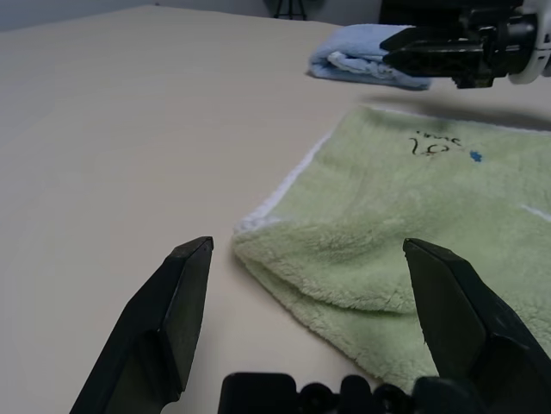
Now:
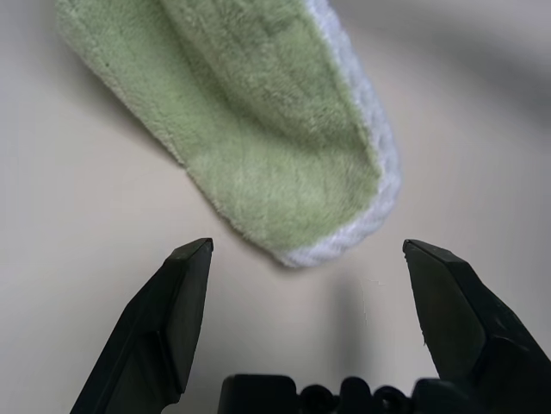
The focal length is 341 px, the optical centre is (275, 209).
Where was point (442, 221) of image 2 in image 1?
out of view
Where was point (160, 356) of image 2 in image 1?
on the gripper
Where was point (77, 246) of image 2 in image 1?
hidden
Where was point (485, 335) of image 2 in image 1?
on the gripper
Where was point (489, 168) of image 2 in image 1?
out of view
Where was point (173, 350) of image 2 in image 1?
on the gripper
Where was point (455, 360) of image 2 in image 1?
on the gripper
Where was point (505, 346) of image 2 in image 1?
on the gripper
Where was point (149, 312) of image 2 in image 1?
on the gripper
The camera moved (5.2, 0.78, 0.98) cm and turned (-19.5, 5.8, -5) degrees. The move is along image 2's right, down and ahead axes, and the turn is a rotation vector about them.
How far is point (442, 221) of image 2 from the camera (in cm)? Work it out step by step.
Match in image 1: out of view, so can't triangulate
Depth by eye ≈ 20.2 cm
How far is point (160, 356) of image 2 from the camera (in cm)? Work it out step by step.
Match in image 1: it moves with the camera, so can't triangulate
Depth by eye ≈ 7.8 cm
